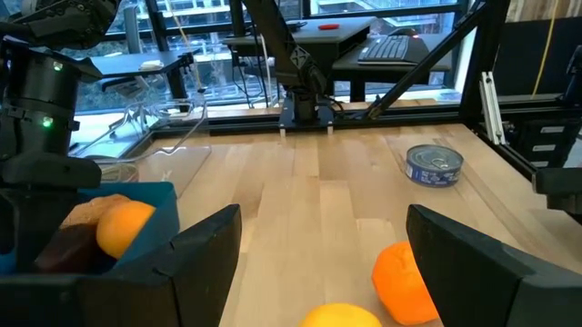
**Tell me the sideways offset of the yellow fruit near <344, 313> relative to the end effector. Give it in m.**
Right 0.032 m

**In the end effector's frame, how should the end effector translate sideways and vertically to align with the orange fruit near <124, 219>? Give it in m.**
Left 0.215 m, down 0.125 m

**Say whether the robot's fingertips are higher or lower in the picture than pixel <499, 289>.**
Higher

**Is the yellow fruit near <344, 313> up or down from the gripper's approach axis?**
Down

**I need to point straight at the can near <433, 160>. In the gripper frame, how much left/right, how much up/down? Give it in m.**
Right 0.217 m, down 0.099 m

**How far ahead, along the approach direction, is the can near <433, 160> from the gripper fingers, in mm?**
358 mm

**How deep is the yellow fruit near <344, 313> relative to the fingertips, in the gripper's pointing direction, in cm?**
9.4 cm

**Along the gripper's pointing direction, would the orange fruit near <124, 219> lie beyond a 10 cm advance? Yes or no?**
Yes

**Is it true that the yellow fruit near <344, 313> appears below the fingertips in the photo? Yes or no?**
Yes

